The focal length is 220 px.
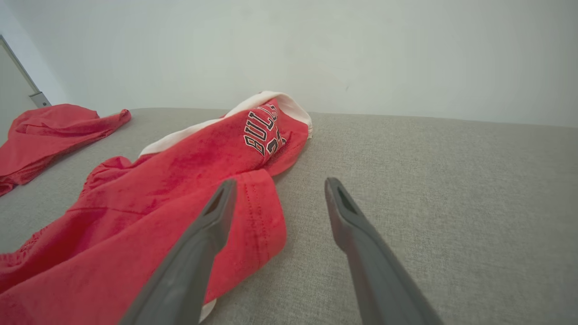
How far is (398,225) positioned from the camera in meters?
0.17

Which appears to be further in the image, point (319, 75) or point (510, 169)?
point (319, 75)

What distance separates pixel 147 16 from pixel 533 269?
0.84 m

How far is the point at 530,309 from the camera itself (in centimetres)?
12.2

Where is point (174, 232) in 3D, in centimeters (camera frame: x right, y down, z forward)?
(-7.4, 3.3, 13.9)

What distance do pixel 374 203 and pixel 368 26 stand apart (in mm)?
398

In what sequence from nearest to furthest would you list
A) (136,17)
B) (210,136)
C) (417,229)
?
(417,229) < (210,136) < (136,17)

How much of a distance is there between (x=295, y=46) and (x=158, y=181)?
443 mm

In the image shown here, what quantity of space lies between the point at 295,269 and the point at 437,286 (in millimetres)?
93

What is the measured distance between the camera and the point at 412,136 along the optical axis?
28.0cm

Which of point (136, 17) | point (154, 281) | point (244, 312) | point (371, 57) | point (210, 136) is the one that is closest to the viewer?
point (154, 281)

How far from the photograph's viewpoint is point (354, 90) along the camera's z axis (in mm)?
498

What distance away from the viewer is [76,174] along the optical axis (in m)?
0.30

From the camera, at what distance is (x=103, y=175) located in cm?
19.7

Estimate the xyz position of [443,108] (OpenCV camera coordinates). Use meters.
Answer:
(0.320, -0.149, 0.458)

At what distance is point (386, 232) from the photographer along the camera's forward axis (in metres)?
0.17

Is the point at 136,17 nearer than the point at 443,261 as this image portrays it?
No

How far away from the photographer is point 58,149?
332mm

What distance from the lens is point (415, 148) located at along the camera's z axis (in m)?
0.26

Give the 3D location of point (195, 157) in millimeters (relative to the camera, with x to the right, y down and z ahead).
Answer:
(-83, -20, 192)

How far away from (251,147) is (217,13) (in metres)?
0.48

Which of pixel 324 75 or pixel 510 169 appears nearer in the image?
pixel 510 169

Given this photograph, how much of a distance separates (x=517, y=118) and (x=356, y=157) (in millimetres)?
421
